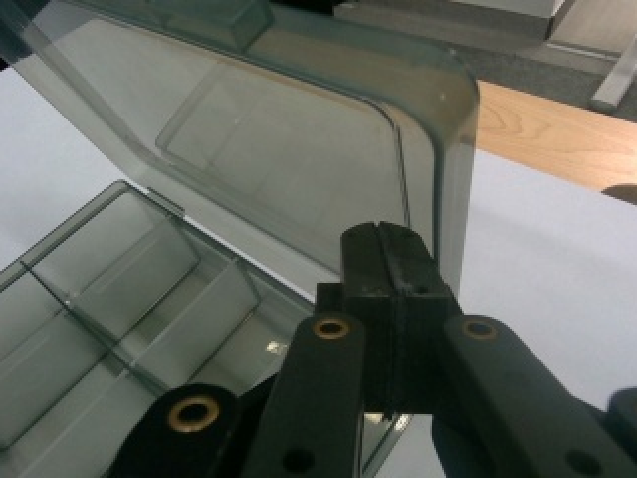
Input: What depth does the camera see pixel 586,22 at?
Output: Around 1454 mm
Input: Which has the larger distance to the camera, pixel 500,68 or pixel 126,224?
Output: Pixel 500,68
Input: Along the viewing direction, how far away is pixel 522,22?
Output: Around 1505 mm
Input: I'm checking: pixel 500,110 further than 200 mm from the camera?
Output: Yes
